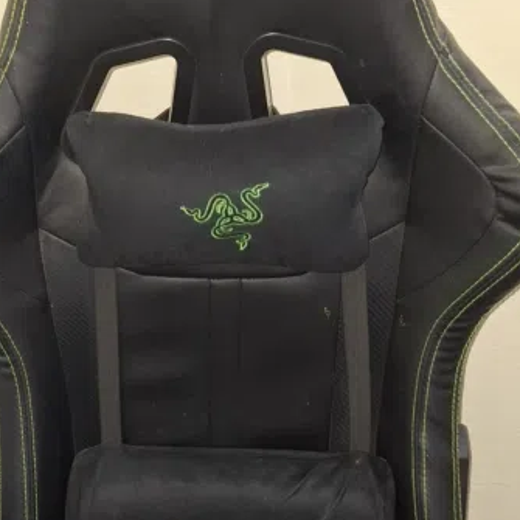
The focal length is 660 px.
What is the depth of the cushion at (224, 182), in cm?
59.5
